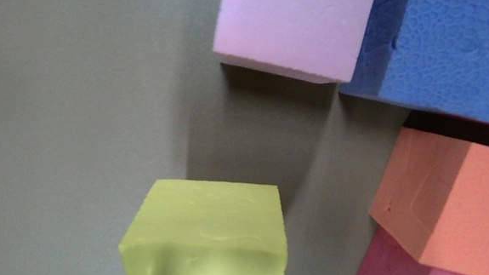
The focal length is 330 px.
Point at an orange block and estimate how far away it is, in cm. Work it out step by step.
Pixel: (440, 203)
Endpoints: (429, 266), (460, 139)
Apparent span = √((460 − 429)² + (266 − 139)²) = 131 px
Actual span ≈ 6.0 cm
Depth = focal length × actual span / apparent span = 330 × 6.0 / 131 = 15.1 cm
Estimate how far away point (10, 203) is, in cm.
22.1
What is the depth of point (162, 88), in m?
0.20
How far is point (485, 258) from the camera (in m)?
0.15
